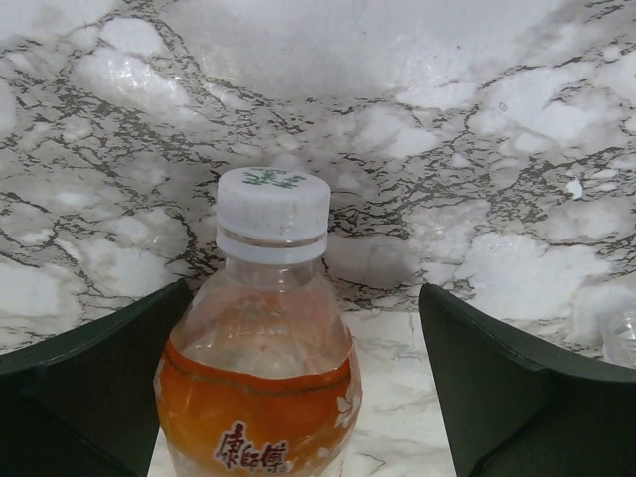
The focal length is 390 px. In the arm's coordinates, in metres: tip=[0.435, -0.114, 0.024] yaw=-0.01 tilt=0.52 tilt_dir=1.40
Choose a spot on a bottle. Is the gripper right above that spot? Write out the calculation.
Bottle: pixel (259, 390)
Spot straight below the gripper: (303, 292)
Gap right in the picture ≈ -0.014 m
Gap up in the picture ≈ -0.001 m
Picture right, in the arm's axes = (cos(yaw), sin(yaw)) = (cos(-0.01), sin(-0.01)) = (1.000, -0.010)
Picture up, in the arm's axes = (-sin(yaw), cos(yaw)) = (0.010, 1.000)
Move = gap right × picture right + gap up × picture up = -0.014 × (1.000, -0.010) + (-0.001) × (0.010, 1.000) = (-0.014, -0.001) m
New position = tip + move = (0.435, -0.114) + (-0.014, -0.001) = (0.421, -0.115) m
Length of the move = √((-0.014)² + (-0.001)²) = 0.014 m
Lined up (within 0.02 m)? 0.014 < 0.02, so yes
